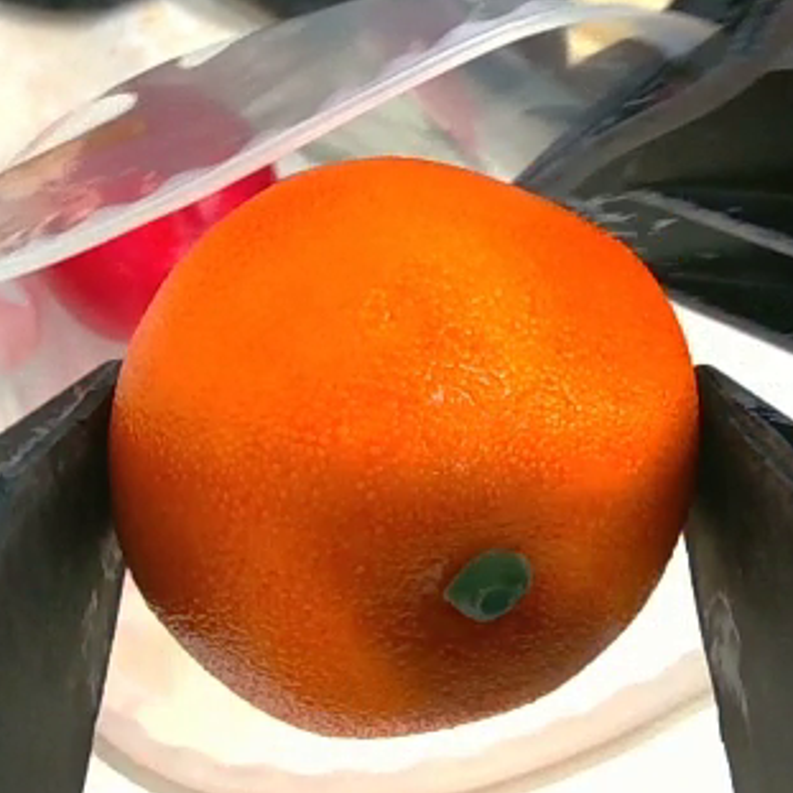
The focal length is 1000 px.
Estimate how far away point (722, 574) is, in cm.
12.1
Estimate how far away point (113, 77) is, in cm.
38.8
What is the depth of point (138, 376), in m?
0.115
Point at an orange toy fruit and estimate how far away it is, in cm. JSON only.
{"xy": [406, 427], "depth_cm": 10.1}
